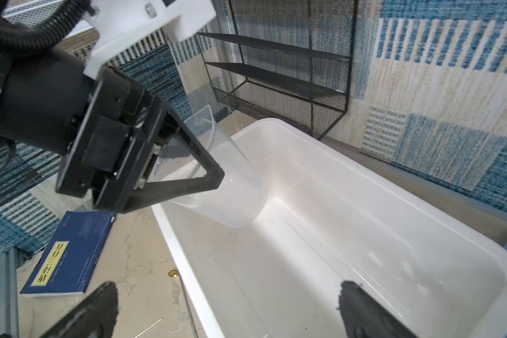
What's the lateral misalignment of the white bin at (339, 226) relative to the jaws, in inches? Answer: It comes to 6.7 inches right.
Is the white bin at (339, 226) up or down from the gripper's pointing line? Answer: Move down.
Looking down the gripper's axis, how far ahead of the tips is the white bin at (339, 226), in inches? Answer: Something like 8.2 inches.
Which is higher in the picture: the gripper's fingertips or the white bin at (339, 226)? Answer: The white bin at (339, 226) is higher in the picture.
